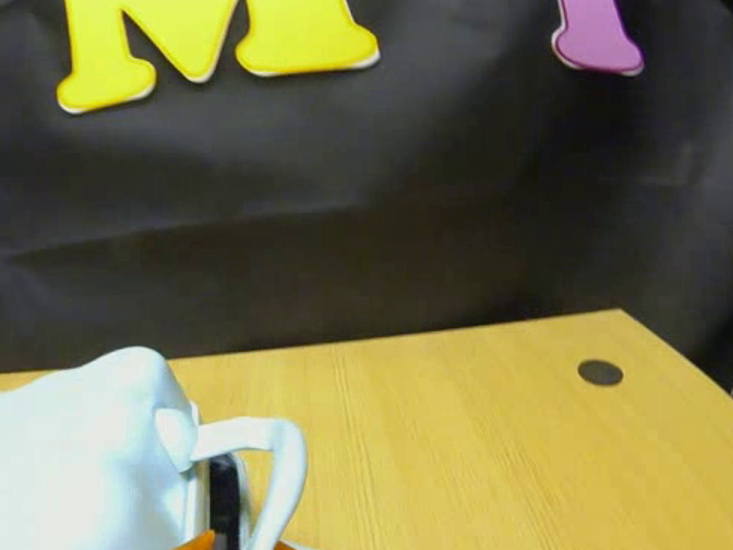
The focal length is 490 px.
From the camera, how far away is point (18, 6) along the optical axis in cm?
36.0

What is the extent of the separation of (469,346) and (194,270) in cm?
32.0

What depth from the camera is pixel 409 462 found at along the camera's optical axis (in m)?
0.352

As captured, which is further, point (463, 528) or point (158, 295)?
point (158, 295)

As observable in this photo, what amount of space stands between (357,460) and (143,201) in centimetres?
35.6

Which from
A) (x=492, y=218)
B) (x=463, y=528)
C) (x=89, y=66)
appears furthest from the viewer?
(x=492, y=218)

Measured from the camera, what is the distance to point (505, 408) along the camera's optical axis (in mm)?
417

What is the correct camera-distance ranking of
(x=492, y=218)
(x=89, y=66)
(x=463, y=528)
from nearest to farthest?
(x=463, y=528), (x=89, y=66), (x=492, y=218)

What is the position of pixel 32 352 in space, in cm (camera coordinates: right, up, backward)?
(-41.7, -10.2, -48.9)

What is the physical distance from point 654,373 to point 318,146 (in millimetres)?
450

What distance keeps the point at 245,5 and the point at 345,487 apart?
510 mm

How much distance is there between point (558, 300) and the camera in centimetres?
58.3

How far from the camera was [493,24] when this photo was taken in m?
0.451

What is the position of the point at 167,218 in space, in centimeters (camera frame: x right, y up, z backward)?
(-20.2, 7.2, -46.5)

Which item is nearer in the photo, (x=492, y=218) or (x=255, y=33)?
(x=255, y=33)

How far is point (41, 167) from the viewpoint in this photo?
16.66 inches

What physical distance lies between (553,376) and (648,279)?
0.277 meters

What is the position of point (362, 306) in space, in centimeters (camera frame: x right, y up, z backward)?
(-0.5, -4.0, -53.8)

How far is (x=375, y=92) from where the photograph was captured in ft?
1.509

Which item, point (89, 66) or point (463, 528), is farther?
point (89, 66)

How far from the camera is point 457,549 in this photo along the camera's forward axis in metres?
0.264

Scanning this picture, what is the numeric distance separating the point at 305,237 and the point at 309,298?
0.259ft

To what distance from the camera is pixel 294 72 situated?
0.441m
